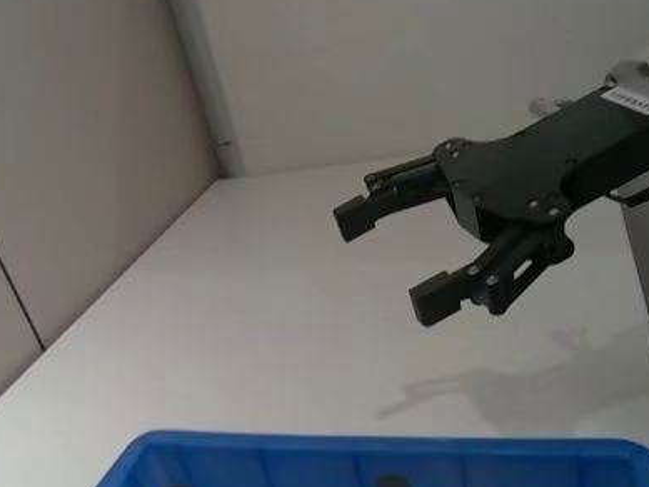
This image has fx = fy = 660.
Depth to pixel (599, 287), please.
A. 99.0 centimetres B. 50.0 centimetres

B.

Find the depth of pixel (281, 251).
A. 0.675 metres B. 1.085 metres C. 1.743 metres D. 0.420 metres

A.

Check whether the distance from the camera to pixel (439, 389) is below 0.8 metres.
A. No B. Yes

B.

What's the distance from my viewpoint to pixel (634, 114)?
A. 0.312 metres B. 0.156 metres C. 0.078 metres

A.

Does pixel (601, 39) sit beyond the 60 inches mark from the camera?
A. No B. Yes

A.

